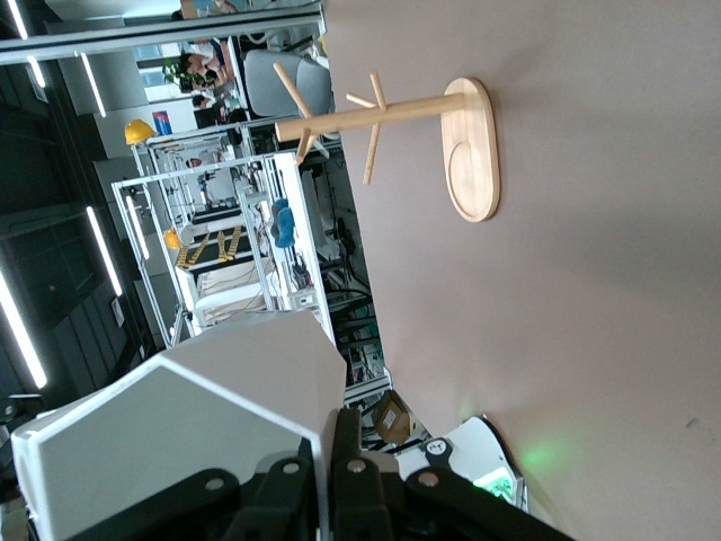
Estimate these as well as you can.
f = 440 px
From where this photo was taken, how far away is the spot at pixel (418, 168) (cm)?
88.8cm
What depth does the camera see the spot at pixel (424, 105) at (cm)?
62.9cm
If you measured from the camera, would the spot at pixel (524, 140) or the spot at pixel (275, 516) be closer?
the spot at pixel (275, 516)
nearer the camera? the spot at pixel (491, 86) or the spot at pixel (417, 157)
the spot at pixel (491, 86)
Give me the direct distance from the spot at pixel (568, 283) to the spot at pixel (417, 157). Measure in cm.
43.5cm
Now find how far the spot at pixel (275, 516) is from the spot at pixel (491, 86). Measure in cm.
63.0cm
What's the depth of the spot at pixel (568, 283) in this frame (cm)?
55.8cm
